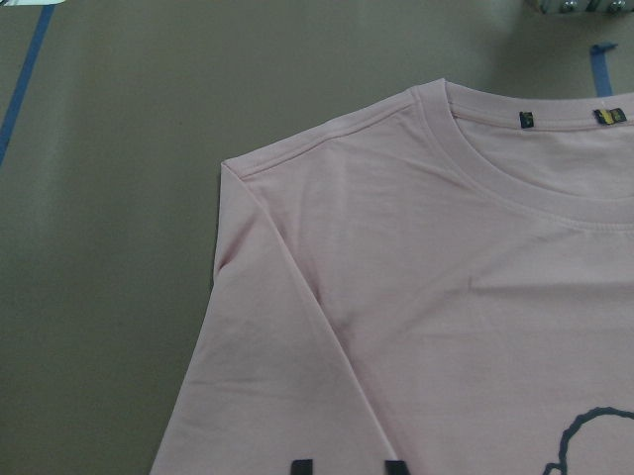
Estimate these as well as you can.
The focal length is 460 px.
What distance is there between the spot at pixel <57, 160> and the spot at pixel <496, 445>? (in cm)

30.9

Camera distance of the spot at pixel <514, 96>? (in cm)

30.2

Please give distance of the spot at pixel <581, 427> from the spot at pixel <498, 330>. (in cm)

5.9

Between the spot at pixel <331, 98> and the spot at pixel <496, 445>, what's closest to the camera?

spot at pixel <496, 445>

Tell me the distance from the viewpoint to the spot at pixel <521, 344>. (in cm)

24.1

